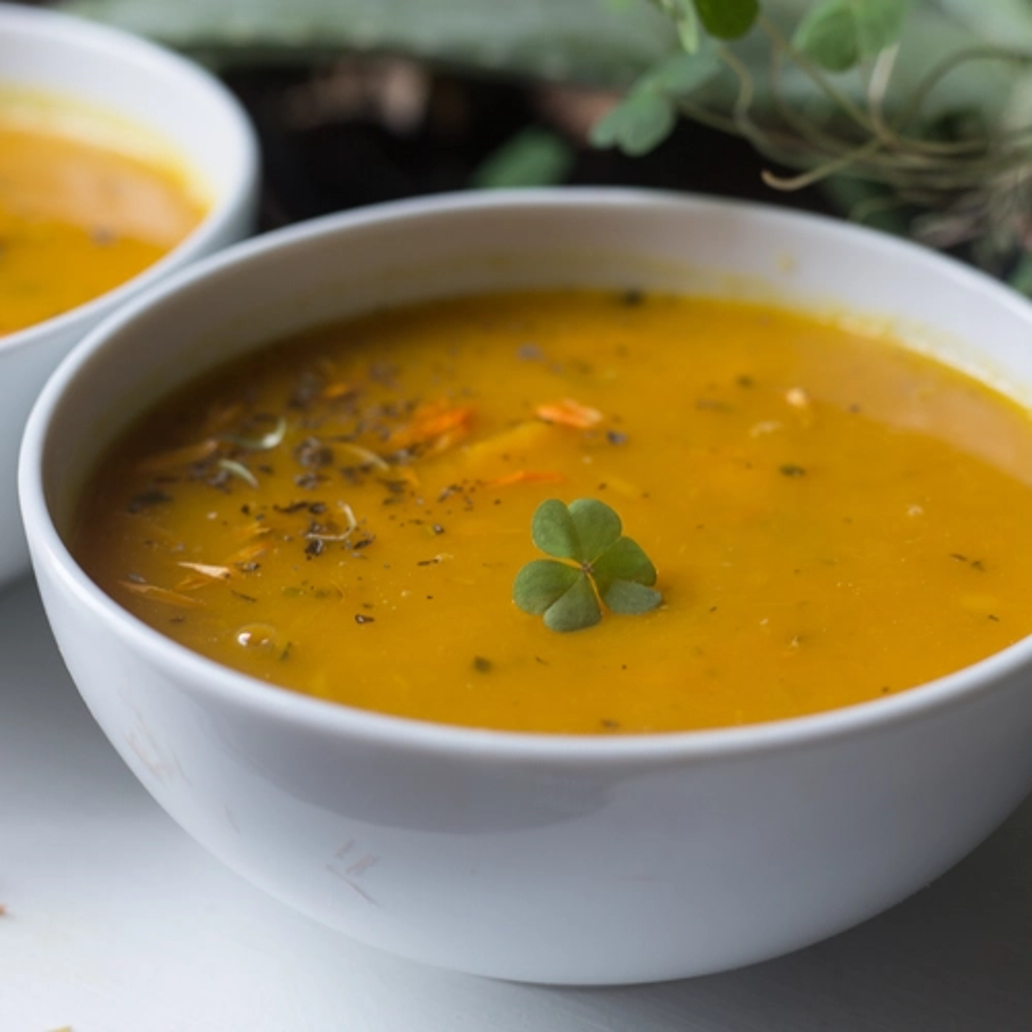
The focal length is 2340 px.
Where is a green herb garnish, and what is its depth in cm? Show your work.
Pixel: (583, 566)
Endpoints: (535, 543), (661, 599)
Span in the image = √((661 − 535)² + (599 − 543)²) = 138 px
Actual span ≈ 1.9 cm
Distance from the camera = focal length × actual span / span in the image = 2340 × 1.9 / 138 = 32.2 cm
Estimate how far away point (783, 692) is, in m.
0.307
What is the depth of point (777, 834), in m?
0.278
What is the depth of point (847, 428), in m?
0.373
